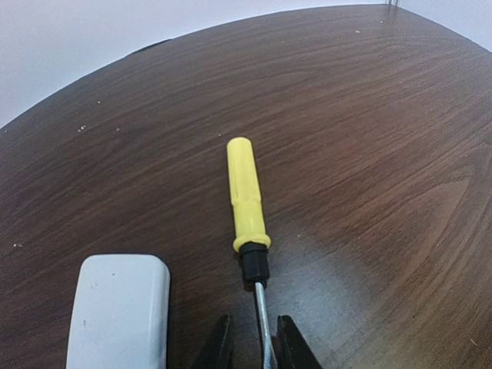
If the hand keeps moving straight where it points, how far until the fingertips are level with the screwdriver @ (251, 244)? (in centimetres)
About 4.2 cm.
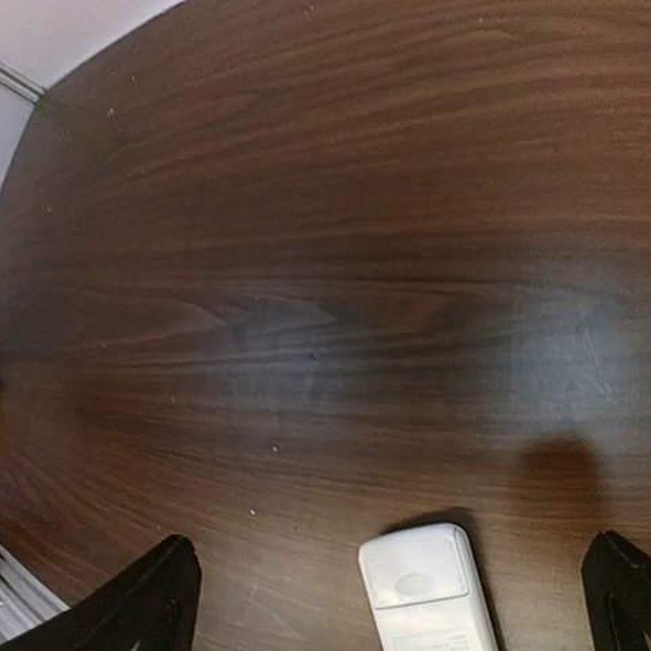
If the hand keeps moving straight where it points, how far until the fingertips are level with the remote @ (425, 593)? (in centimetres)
About 5.9 cm.
